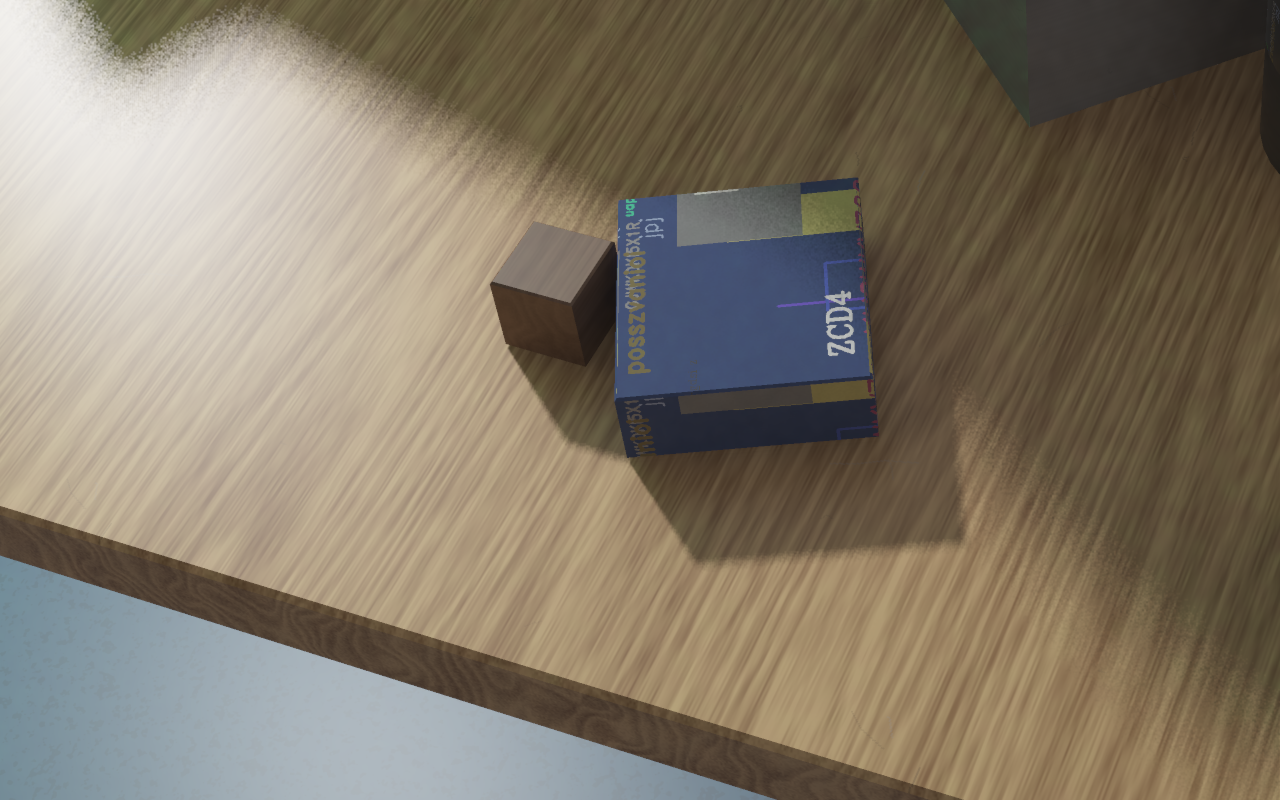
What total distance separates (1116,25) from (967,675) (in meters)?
0.243

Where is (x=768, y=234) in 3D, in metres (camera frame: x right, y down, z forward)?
(0.041, -0.052, 0.774)

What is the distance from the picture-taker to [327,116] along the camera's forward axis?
2.903 ft

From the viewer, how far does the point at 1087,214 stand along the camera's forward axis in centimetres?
80.0

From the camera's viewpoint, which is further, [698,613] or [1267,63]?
[1267,63]

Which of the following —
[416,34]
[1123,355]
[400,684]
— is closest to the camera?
[1123,355]

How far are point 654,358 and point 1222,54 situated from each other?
0.779 feet

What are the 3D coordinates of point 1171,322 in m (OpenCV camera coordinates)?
(0.165, -0.024, 0.764)

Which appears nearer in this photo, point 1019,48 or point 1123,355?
point 1123,355

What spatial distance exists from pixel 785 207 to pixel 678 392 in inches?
3.23

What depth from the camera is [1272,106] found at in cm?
78.7

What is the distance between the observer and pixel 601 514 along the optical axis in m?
0.746

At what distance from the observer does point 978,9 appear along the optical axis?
2.763 feet

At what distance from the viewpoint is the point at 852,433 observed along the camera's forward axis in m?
0.748

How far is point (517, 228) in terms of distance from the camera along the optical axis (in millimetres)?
833

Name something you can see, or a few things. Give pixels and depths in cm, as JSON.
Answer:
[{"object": "box", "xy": [743, 319], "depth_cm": 75.2}]

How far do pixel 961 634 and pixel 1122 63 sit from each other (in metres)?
0.229

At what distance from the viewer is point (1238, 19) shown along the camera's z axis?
826 mm
